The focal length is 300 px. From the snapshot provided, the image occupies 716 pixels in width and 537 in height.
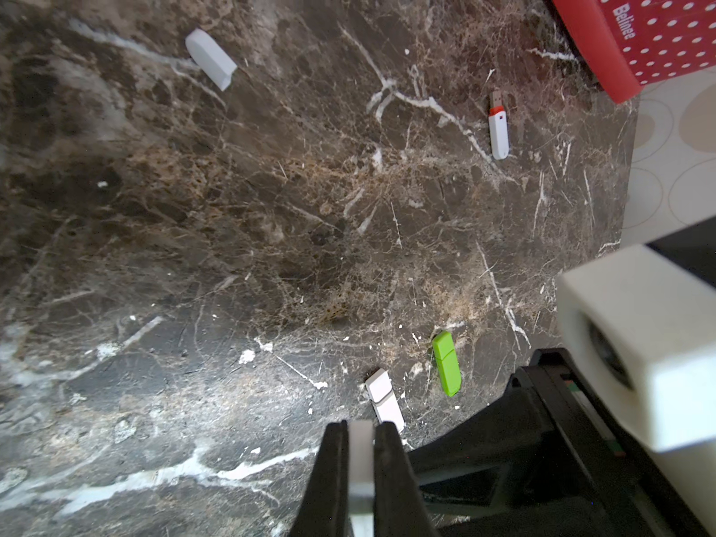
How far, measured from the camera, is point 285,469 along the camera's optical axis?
0.649ft

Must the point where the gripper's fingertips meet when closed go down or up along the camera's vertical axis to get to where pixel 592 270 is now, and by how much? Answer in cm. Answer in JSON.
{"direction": "up", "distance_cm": 5.0}

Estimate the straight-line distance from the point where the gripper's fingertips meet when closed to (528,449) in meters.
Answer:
0.067

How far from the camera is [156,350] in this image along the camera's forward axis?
150 millimetres

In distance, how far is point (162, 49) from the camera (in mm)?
139

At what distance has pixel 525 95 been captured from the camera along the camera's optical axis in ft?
1.004

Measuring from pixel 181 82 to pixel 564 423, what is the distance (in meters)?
0.215

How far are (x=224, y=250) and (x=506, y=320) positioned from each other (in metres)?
0.297

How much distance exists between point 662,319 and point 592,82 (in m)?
0.470

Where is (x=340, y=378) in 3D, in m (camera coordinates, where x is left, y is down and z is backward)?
(0.013, 0.074, -0.215)

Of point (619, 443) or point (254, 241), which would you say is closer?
point (619, 443)

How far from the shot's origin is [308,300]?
19.4cm

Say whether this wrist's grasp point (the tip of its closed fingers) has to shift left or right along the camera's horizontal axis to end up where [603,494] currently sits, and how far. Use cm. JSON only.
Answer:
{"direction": "right", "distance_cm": 7.7}

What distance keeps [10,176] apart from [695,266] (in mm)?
214

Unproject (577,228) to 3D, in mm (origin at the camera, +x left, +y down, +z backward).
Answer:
(-301, -51, -410)

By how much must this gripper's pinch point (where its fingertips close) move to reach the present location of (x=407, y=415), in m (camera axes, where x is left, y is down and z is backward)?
(-0.042, 0.067, -0.163)

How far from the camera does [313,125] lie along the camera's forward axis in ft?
0.601

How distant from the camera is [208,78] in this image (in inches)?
5.90

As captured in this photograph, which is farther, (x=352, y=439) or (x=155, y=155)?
(x=155, y=155)

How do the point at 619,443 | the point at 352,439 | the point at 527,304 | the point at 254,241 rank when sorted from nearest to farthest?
the point at 352,439 → the point at 619,443 → the point at 254,241 → the point at 527,304

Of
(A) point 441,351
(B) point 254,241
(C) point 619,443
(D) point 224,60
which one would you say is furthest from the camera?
(A) point 441,351

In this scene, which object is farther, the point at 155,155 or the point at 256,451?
the point at 256,451

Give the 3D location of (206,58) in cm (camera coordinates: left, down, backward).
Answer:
(6.9, -9.0, -13.8)

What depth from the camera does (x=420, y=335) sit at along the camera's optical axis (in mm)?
257

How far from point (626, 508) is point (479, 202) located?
0.759ft

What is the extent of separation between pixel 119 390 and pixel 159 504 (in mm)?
64

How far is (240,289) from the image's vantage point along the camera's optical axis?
0.556ft
